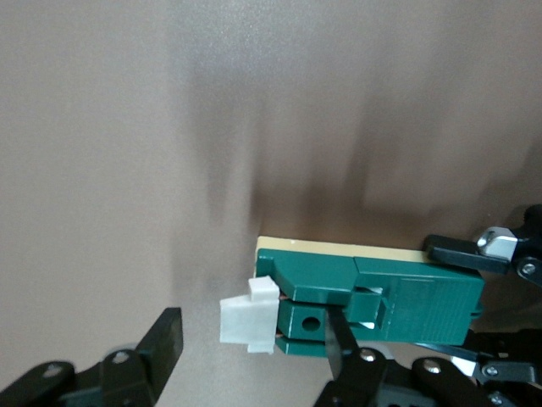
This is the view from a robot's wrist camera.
How far from the camera would you say the switch at pixel (398, 304) is?
[A] 9.8 cm
[B] 17.0 cm
B
From the camera, how far is the spot at (239, 15)?
[A] 119.1 cm
[B] 15.8 cm
[C] 31.0 cm
[D] 60.8 cm
B
In this picture, how far from the camera is the spot at (429, 113)?
[A] 55.0 cm
[B] 17.1 cm
[C] 37.3 cm
[D] 25.3 cm
B
Tell me which of the spot at (169, 301) and the spot at (506, 171) sits nearer to the lens.
[A] the spot at (506, 171)
[B] the spot at (169, 301)
A
What's the depth to the spot at (129, 231)?
[A] 36.8 cm
[B] 10.2 cm
[C] 69.8 cm
[D] 19.4 cm
D
Find the distance between the spot at (67, 248) and the camera.
[A] 29.4 cm
[B] 13.4 cm
[C] 19.8 cm
C
